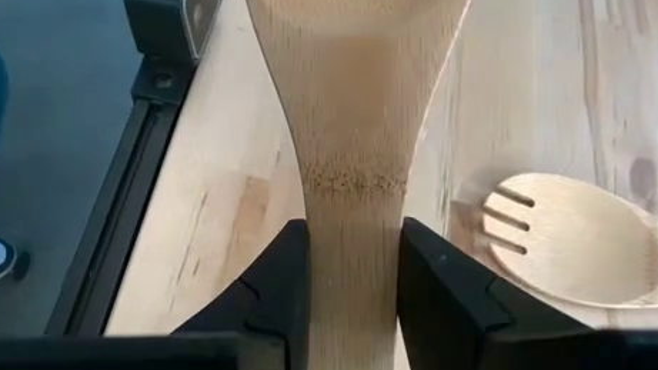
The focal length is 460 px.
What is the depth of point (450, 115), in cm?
25.0
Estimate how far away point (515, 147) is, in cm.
24.9
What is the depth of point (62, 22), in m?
1.18
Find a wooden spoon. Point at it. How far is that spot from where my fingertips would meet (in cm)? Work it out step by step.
Where the fingertips would meet: pixel (356, 236), depth ≈ 10.9 cm
Wooden spoon: pixel (590, 250), depth ≈ 23.2 cm
Forward = object depth - fingertip depth = 23.2 - 10.9 = 12.3 cm
Right of the fingertips ≈ 13.0 cm
Down from the fingertips ≈ 2.9 cm
Straight-line distance = sqrt(forward^2 + right^2 + down^2) = sqrt(12.3^2 + 13.0^2 + 2.9^2) = 18.1 cm
